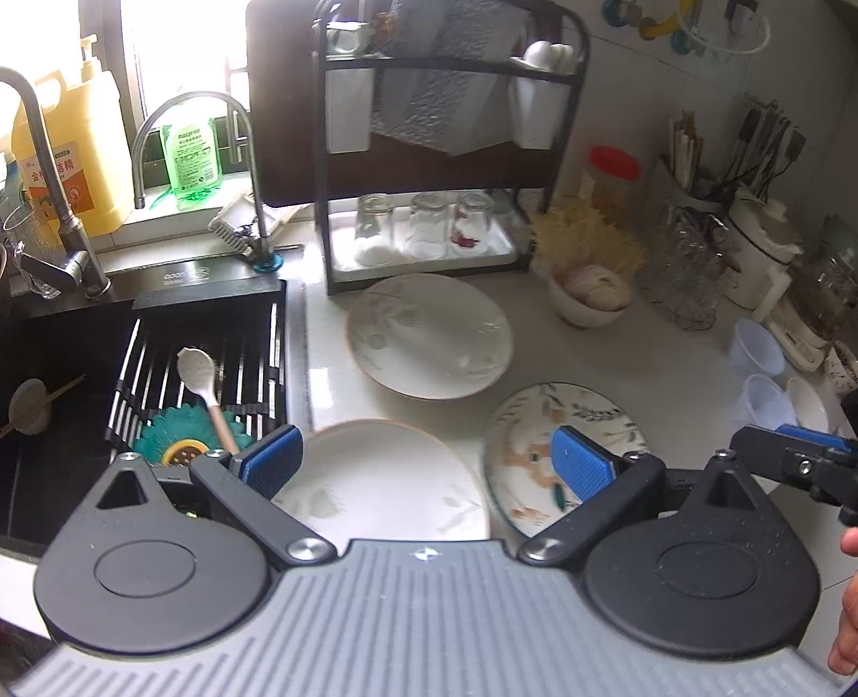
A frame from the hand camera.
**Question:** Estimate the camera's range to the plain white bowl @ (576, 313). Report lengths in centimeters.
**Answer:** 46.8 cm

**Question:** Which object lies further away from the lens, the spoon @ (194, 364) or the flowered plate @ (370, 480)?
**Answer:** The spoon

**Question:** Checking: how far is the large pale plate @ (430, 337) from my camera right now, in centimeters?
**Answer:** 46.8 cm

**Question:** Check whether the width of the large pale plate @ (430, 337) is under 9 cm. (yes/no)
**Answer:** No

